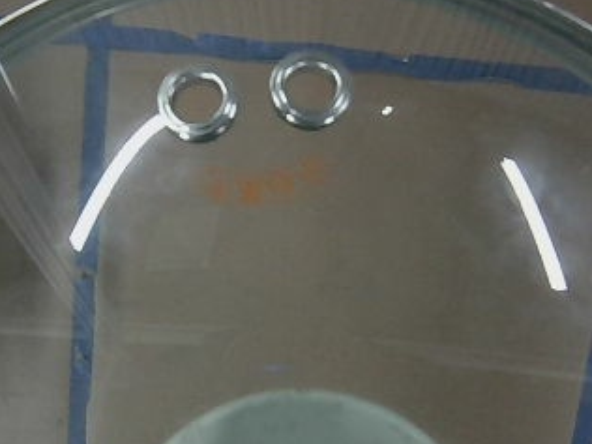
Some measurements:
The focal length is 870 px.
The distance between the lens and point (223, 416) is 0.157 metres.
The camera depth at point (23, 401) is 0.357 metres.
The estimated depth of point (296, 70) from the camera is 0.269 metres.
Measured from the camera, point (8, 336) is 0.334 metres away.
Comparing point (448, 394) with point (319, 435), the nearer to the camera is point (319, 435).
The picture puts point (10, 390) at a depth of 0.351 metres.
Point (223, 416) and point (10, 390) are 0.223 metres apart.
